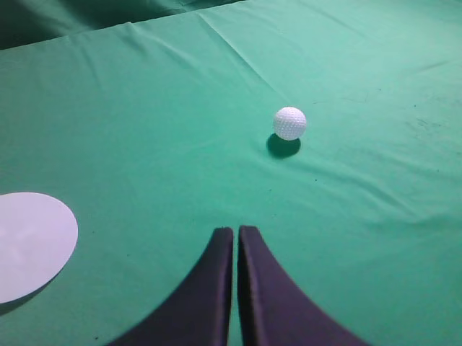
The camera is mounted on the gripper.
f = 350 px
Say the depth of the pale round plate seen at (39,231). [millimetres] 339mm
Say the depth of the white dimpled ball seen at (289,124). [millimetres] 409mm
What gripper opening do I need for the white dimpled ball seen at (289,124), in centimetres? 3.8cm
